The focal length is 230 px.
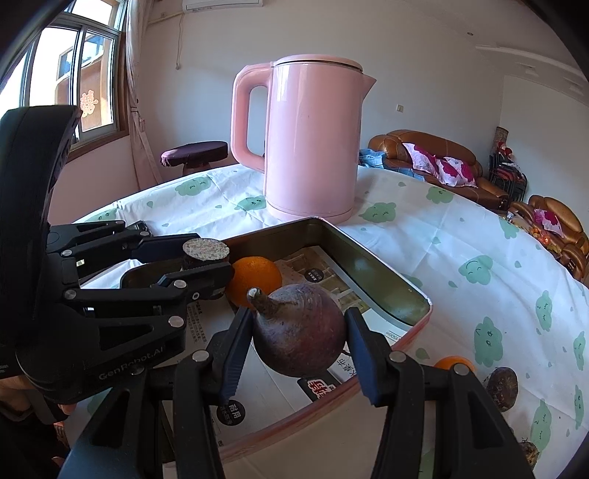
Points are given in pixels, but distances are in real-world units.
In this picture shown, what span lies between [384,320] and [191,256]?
0.522 feet

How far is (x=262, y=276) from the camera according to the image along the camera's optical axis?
6.71 inches

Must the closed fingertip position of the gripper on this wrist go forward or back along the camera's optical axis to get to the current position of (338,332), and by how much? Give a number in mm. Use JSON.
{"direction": "back", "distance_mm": 32}

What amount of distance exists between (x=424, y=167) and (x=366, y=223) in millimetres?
2108

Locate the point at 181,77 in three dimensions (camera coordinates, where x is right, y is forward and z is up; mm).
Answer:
(-1135, 1486, 1719)

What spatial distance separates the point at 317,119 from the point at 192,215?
0.226 m

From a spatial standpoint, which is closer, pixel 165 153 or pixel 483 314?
pixel 483 314

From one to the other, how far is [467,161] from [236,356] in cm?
356.2

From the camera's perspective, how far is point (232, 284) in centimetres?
17.0

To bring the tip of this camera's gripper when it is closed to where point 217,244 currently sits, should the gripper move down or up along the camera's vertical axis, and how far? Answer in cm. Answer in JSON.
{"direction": "up", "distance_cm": 4.3}

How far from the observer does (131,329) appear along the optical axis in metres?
0.070

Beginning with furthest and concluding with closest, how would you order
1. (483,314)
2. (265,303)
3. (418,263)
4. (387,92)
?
(387,92) → (418,263) → (483,314) → (265,303)

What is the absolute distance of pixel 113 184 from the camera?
1347 millimetres

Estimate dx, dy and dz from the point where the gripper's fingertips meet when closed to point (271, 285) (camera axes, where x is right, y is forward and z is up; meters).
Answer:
(-0.021, 0.040, 0.013)

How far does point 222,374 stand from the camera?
0.064 metres

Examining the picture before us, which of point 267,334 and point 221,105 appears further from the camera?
point 221,105

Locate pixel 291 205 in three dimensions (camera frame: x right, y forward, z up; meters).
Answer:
(-0.007, 0.299, 0.065)

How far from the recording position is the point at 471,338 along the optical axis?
6.17 inches

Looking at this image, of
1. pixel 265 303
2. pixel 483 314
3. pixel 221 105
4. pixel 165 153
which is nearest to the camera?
pixel 265 303

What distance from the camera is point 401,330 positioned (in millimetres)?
163

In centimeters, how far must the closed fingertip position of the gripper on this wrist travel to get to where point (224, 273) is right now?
5.5

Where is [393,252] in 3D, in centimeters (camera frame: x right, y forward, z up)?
(11.7, 25.8, 0.2)

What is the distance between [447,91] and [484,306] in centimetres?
349.6

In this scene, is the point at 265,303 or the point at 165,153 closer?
the point at 265,303

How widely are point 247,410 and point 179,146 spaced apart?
2.458 meters

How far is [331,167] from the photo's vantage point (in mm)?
269

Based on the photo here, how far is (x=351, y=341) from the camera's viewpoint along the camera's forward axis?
97 millimetres
